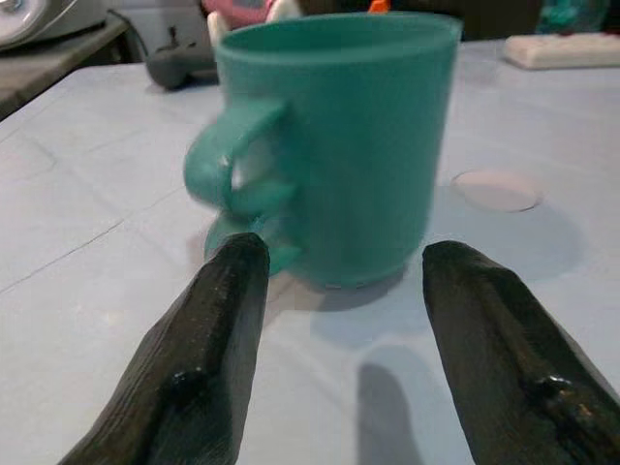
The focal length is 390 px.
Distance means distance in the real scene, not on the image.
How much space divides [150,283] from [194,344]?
0.130 metres

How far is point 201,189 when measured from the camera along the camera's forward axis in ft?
0.343

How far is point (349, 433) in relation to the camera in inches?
4.76

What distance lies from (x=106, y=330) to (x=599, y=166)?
297 mm

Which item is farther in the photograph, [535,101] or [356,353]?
[535,101]

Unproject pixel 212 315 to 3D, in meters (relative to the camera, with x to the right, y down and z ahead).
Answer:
(-0.016, 0.014, 0.064)

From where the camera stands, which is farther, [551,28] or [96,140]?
[551,28]

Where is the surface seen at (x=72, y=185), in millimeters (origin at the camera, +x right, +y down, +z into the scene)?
(-154, -27, 251)

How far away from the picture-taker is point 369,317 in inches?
6.20

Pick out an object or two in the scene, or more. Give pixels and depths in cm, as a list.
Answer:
- teal mug (334,144): 11.5 cm

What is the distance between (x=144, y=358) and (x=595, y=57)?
53.4 cm

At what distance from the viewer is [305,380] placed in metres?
0.136

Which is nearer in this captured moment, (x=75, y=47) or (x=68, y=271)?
(x=68, y=271)

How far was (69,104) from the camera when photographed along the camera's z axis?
1.279ft

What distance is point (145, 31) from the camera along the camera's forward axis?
0.826 metres

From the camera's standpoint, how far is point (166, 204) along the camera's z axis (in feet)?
0.754

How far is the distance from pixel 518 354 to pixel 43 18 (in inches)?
27.47

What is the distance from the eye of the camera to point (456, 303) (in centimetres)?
8.0
